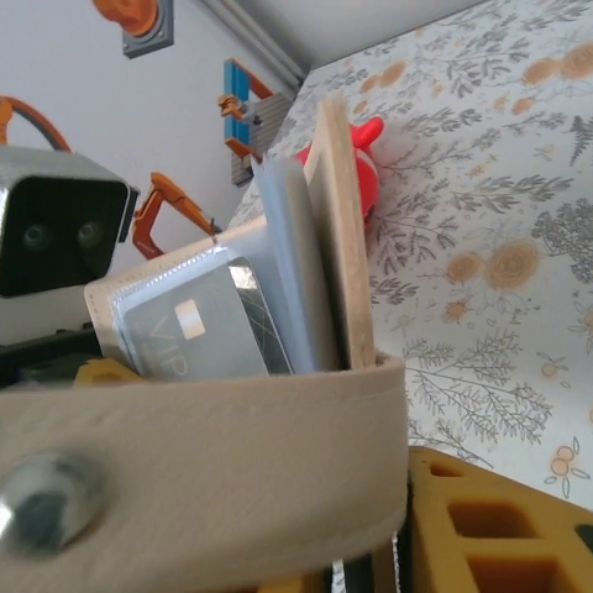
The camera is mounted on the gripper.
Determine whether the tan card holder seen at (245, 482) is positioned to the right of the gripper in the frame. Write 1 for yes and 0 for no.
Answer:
0
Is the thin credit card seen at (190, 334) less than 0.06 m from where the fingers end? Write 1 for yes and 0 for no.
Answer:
0
